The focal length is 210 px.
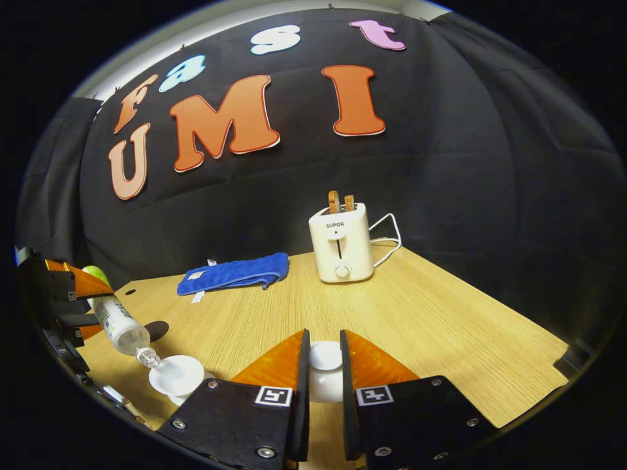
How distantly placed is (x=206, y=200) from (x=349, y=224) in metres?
0.476

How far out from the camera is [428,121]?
52.1 centimetres

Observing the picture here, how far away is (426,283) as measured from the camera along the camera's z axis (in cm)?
35.2

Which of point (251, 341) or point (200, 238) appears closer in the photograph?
point (251, 341)

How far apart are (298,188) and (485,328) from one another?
594 mm

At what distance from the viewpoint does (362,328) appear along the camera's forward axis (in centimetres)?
27.4

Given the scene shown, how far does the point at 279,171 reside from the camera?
58.9cm

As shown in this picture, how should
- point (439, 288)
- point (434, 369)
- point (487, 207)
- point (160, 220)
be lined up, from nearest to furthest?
point (434, 369) → point (439, 288) → point (487, 207) → point (160, 220)

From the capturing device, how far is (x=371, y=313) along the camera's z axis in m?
0.308

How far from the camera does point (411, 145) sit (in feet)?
1.851

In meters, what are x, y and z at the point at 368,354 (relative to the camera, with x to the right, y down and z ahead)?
(0.032, 0.080, 0.103)

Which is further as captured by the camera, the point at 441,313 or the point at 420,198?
the point at 420,198

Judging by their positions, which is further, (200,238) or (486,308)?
(200,238)

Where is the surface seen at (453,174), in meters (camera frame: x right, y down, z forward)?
(0.430, -0.217, 0.516)

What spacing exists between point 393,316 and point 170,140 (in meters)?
0.821

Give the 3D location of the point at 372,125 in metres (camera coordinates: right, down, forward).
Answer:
(0.177, -0.384, 0.540)

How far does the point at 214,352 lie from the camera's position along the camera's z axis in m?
0.253

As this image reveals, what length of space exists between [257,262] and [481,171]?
74.8cm

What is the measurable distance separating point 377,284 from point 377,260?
0.443 feet

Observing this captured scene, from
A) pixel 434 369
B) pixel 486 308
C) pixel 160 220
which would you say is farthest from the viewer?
pixel 160 220

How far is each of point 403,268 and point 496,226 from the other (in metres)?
0.357

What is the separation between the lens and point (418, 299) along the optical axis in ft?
1.013

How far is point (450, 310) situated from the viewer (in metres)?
0.250
